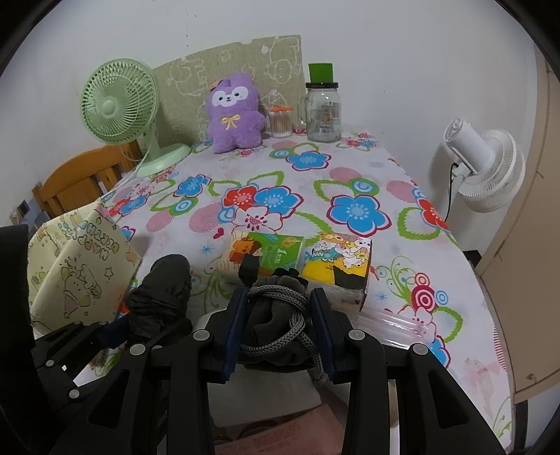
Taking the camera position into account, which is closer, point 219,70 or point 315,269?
point 315,269

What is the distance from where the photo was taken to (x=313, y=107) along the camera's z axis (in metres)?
0.40

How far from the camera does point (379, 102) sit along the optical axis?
1.563 feet

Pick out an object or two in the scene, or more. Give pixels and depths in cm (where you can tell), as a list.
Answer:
- green fan (123,105): 29.9 cm
- purple plush toy (235,112): 42.3 cm
- grey drawstring pouch (280,315): 10.6 cm
- white fan (487,165)
- cotton-swab tub (280,121): 47.2 cm

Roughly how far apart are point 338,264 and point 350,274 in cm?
1.3

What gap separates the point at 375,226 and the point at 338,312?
172 millimetres

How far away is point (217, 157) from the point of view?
453mm

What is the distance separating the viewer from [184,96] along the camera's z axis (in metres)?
0.48

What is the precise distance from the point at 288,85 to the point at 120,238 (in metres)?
0.54

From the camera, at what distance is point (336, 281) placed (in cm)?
14.9

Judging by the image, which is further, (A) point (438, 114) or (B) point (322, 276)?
(A) point (438, 114)

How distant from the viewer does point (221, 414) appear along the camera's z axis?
114mm

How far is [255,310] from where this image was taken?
0.367ft

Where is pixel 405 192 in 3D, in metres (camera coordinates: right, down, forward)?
(0.194, -0.072, 0.283)

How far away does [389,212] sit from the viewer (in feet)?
0.83

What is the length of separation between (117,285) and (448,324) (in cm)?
33.9

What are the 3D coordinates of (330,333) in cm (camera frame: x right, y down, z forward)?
(2.1, 3.7, 7.9)
